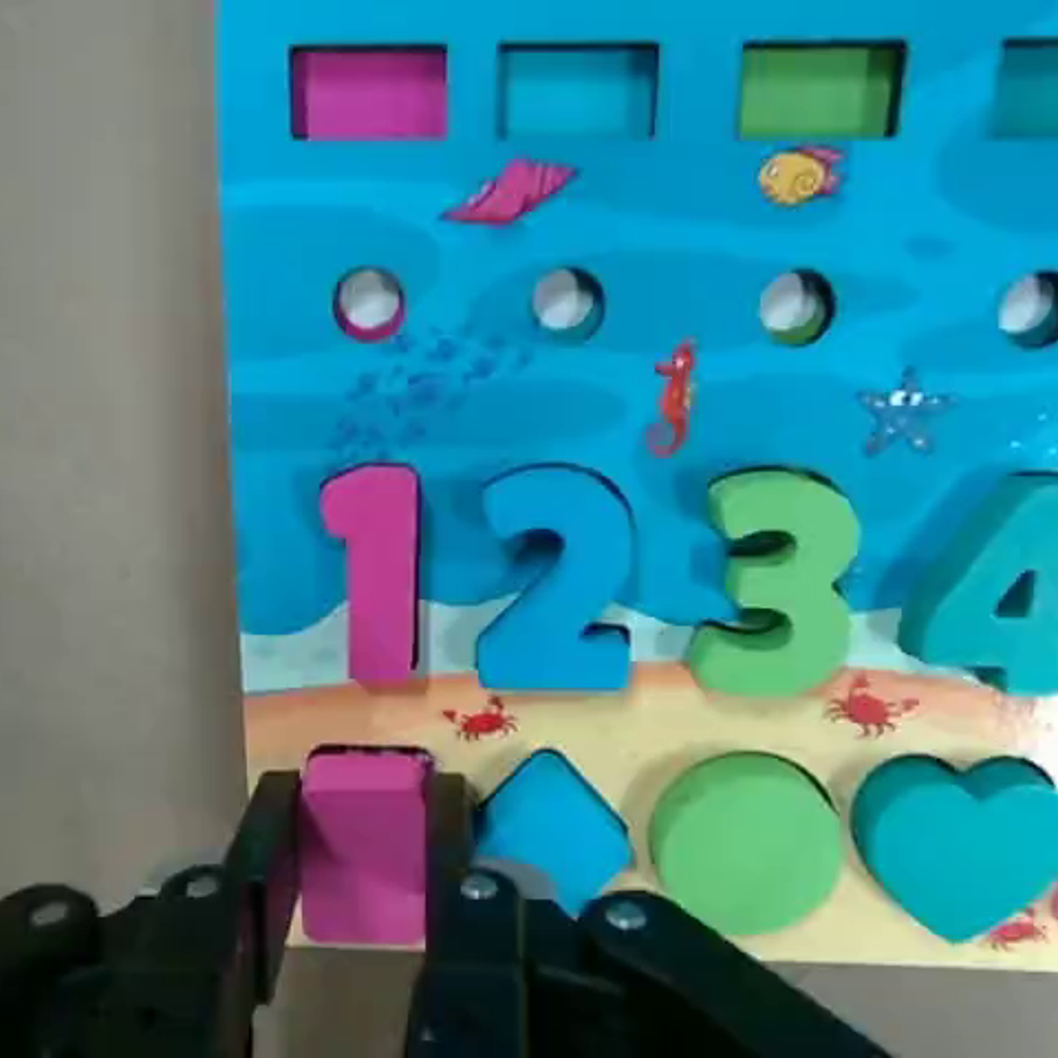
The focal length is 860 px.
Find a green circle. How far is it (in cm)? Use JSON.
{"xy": [743, 832], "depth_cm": 15.5}
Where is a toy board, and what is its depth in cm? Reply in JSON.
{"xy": [668, 342], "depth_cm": 14.1}
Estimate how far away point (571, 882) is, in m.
0.160
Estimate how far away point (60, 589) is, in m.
0.163
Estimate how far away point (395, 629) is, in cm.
14.9
